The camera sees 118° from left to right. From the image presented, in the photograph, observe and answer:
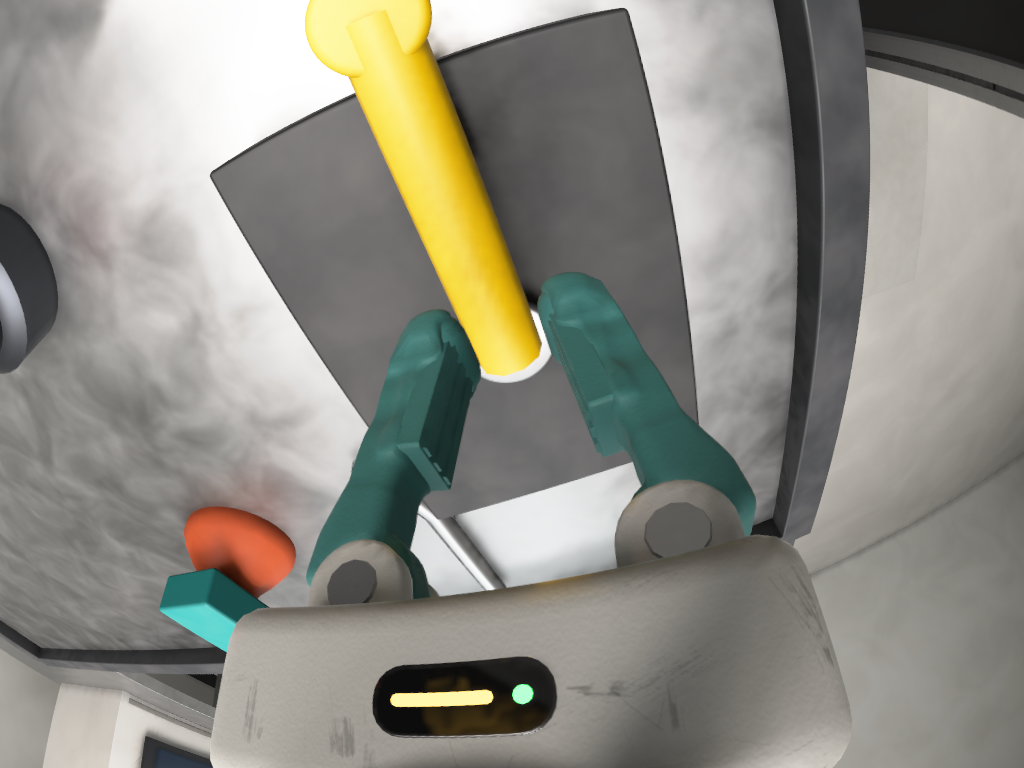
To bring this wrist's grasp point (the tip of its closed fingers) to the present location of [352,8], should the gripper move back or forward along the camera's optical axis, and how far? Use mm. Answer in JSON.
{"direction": "back", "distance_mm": 20}

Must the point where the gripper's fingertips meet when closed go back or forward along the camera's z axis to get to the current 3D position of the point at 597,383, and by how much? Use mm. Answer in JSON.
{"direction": "back", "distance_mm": 34}

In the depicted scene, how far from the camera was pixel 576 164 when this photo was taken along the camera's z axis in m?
0.166

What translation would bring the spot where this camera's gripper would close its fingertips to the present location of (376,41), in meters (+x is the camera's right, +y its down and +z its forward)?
(-0.035, -0.079, -0.013)

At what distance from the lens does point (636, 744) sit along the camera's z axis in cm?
3.4

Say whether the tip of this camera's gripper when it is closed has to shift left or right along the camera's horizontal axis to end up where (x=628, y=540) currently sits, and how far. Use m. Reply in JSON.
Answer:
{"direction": "right", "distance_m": 0.017}

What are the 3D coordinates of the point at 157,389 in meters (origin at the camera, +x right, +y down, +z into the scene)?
(-0.224, 0.003, 0.260)

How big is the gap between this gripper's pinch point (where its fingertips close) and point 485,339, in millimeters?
54

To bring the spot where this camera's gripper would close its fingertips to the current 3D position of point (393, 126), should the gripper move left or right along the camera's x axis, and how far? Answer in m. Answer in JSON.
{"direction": "left", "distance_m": 0.032}

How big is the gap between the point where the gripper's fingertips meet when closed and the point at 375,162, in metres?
0.086

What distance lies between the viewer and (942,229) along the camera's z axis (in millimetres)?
1043

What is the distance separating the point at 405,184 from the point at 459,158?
0.018 meters

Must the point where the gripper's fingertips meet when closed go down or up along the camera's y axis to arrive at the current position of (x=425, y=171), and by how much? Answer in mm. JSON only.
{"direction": "up", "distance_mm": 48}

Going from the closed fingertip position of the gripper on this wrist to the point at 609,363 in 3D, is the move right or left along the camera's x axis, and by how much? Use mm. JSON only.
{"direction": "right", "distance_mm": 19}

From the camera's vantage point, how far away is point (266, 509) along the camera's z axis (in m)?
0.340

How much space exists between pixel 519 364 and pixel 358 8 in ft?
0.429

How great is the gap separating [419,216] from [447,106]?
0.116 feet

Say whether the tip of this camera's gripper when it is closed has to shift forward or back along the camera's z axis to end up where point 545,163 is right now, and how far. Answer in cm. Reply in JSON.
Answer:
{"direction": "forward", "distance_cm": 4.3}

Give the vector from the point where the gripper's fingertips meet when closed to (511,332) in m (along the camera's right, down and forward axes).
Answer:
(0.001, -0.005, 0.052)

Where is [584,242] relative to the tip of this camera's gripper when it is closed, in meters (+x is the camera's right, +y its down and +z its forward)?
(0.029, -0.041, 0.064)
